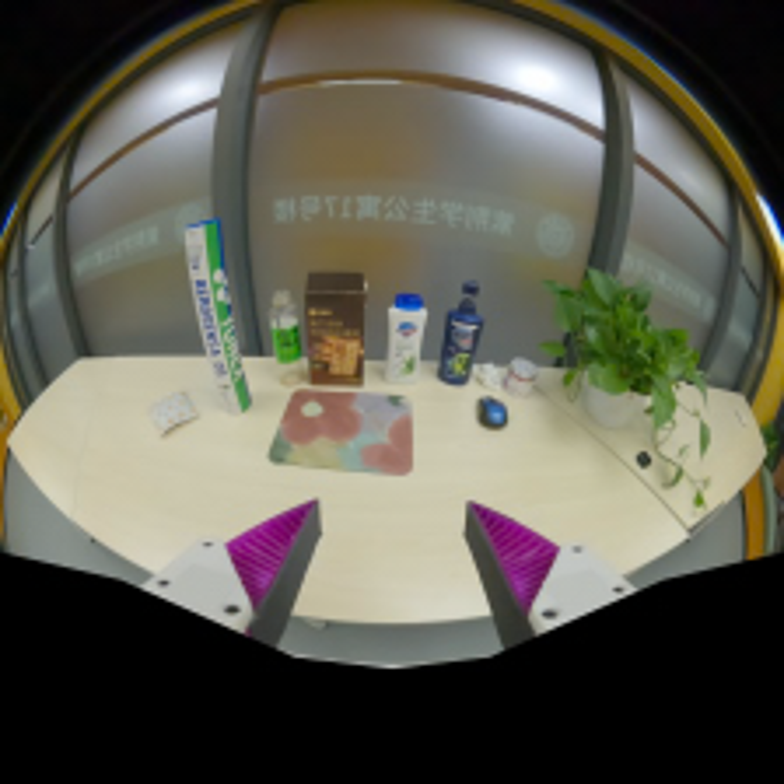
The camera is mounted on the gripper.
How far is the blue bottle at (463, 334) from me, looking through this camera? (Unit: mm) 620 millimetres
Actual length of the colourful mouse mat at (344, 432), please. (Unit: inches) 10.1 inches
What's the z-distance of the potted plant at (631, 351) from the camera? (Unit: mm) 460 millimetres
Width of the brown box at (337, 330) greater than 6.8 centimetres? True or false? true
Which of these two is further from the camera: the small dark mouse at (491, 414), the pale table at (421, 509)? the small dark mouse
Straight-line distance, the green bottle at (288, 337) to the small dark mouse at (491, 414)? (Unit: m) 0.437 metres
